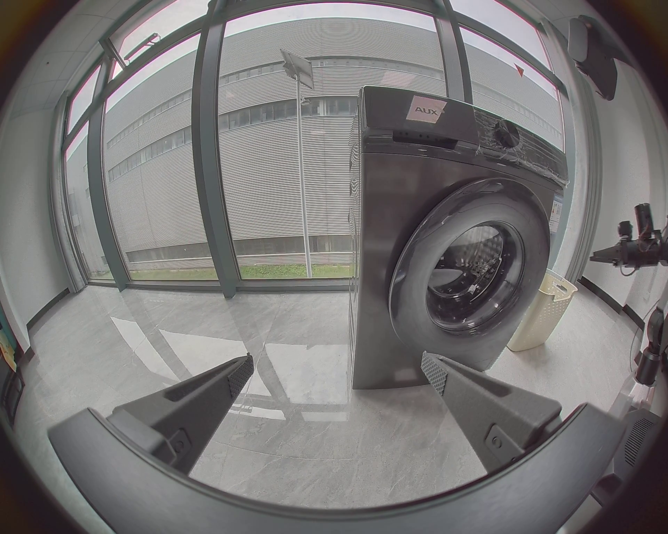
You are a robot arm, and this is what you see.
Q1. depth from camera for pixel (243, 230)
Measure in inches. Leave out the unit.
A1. 43

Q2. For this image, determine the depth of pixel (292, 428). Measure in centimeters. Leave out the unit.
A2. 44

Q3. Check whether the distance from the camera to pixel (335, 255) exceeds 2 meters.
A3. no

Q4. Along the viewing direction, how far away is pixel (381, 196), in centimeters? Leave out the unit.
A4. 29

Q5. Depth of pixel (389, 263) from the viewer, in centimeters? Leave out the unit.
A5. 35

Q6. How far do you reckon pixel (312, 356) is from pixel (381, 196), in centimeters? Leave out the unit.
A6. 69

